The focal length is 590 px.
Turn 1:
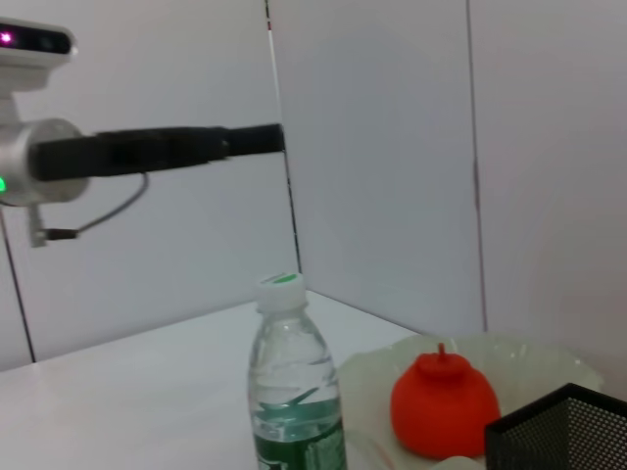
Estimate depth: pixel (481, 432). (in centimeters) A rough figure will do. 45
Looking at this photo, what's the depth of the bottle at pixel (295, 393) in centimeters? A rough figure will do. 36
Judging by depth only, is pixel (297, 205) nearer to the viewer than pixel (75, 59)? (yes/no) no
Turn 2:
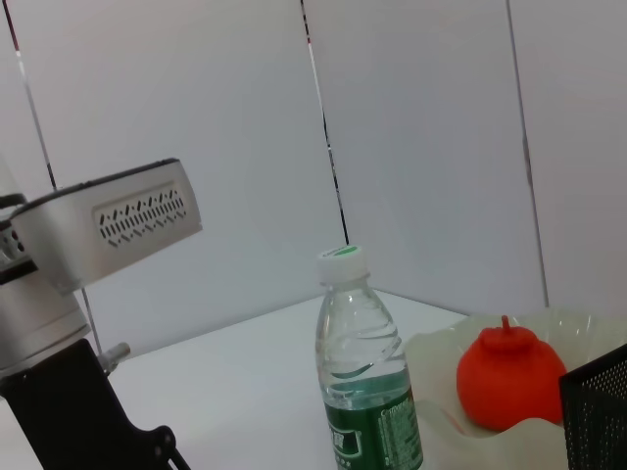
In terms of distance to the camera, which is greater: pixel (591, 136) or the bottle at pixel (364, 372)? pixel (591, 136)
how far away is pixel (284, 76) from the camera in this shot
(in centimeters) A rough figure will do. 90
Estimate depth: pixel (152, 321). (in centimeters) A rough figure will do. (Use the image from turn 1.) 87
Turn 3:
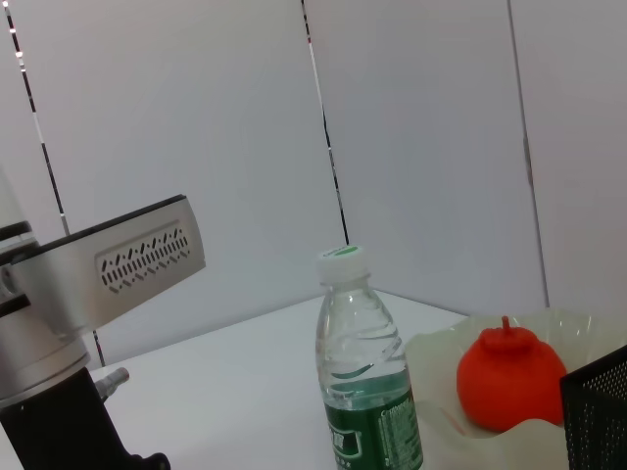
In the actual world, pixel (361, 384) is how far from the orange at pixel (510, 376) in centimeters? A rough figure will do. 14
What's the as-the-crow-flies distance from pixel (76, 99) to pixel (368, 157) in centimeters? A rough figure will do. 40
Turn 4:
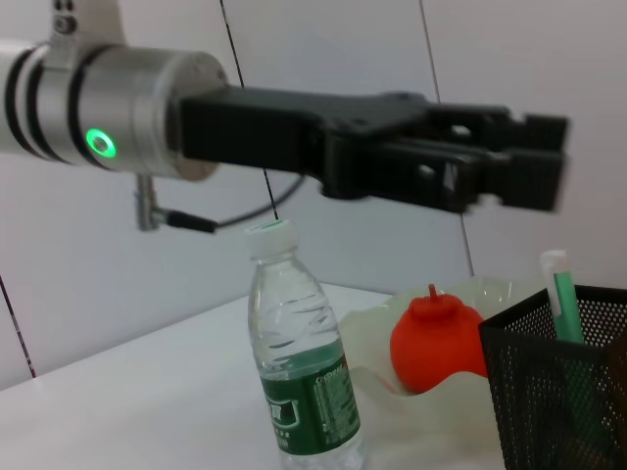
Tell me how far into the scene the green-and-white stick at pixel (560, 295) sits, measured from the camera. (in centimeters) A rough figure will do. 33
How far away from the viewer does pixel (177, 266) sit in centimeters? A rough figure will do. 89
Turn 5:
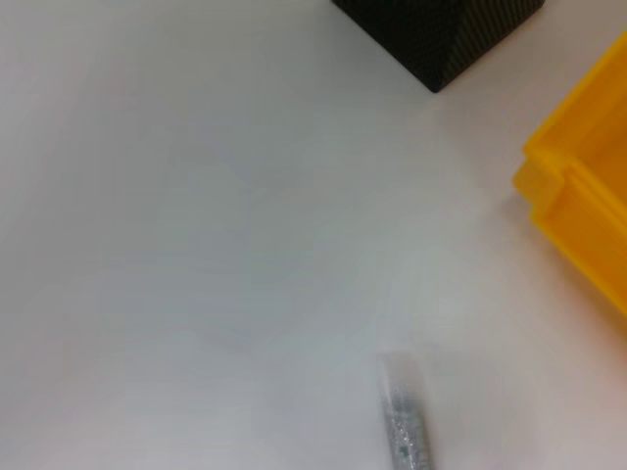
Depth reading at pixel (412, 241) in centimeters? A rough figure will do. 24
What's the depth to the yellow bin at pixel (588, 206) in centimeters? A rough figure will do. 18
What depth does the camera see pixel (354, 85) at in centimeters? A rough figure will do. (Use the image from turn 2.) 83
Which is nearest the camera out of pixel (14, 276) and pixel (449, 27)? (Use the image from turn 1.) pixel (449, 27)
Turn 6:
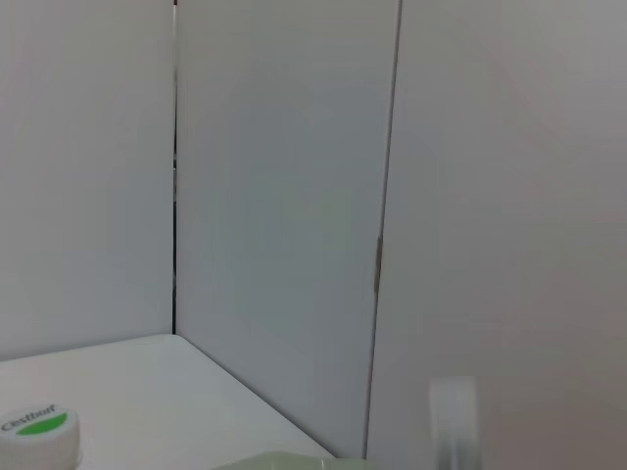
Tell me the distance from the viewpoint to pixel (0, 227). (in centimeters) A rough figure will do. 69
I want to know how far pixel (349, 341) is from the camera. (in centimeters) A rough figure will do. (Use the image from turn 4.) 52
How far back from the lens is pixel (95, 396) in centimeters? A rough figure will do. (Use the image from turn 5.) 22
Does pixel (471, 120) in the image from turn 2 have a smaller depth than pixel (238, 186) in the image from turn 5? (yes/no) no
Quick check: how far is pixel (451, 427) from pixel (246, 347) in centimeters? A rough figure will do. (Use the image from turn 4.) 34
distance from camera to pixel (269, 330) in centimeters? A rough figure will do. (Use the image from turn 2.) 83
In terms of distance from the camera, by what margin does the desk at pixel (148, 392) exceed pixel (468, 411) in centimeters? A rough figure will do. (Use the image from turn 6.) 24
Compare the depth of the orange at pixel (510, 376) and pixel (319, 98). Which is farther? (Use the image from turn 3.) pixel (319, 98)
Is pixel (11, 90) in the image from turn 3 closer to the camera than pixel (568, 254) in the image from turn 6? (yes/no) no
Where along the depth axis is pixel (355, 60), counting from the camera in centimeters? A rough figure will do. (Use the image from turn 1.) 72
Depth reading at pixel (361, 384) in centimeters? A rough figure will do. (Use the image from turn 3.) 37
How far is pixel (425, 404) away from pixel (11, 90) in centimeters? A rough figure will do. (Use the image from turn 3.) 65
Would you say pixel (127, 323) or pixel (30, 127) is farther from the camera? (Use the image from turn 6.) pixel (127, 323)
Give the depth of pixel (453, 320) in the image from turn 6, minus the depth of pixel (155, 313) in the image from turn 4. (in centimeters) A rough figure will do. -46
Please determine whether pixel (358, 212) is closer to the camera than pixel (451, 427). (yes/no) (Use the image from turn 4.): no
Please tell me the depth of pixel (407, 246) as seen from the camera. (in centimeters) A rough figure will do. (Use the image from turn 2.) 82
